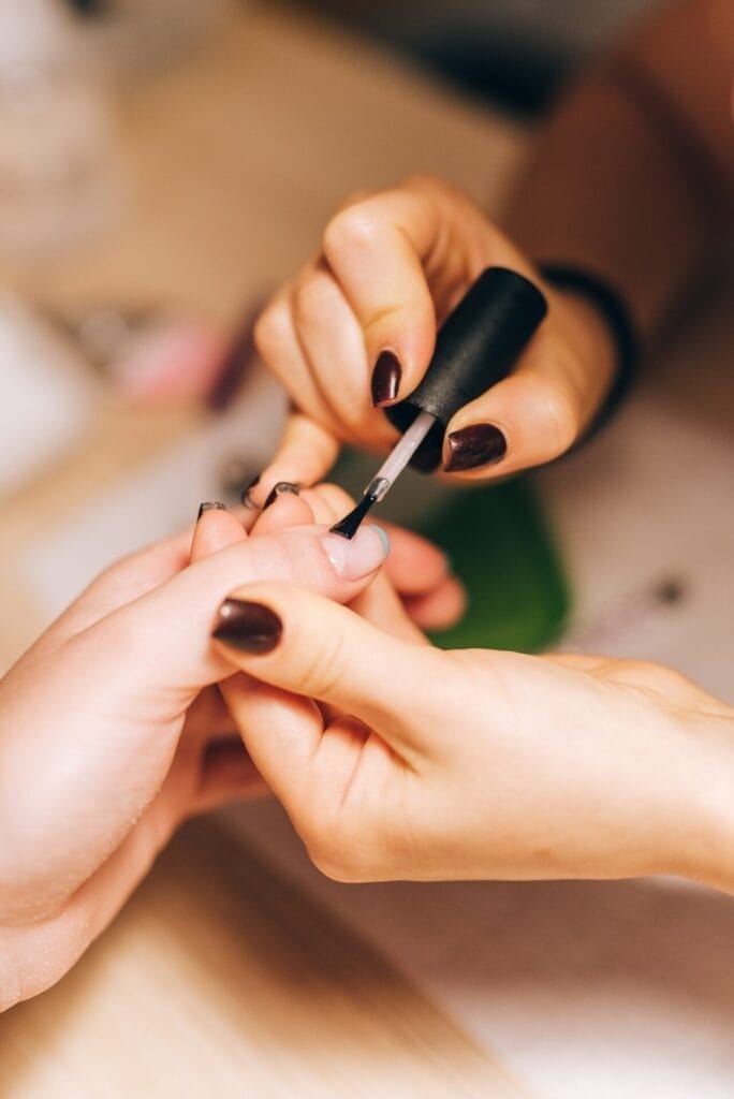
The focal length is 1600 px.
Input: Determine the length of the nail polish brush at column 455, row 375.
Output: Roughly 6.5 centimetres
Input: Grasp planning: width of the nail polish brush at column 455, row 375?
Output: Roughly 1.3 centimetres
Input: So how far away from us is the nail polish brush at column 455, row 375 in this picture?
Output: Roughly 32.6 centimetres
